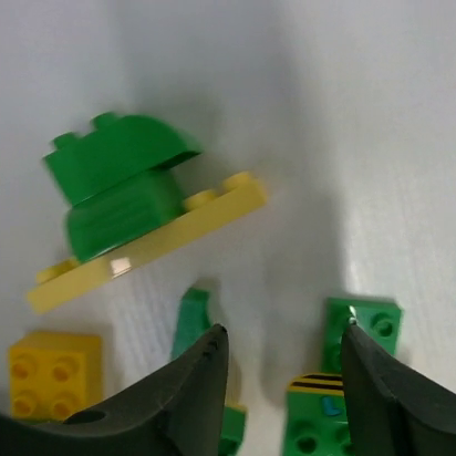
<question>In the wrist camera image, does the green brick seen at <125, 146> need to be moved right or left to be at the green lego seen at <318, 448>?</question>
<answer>right</answer>
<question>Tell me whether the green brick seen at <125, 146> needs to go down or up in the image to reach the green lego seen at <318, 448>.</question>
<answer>down</answer>
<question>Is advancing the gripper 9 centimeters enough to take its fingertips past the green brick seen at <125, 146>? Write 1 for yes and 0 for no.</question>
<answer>1</answer>
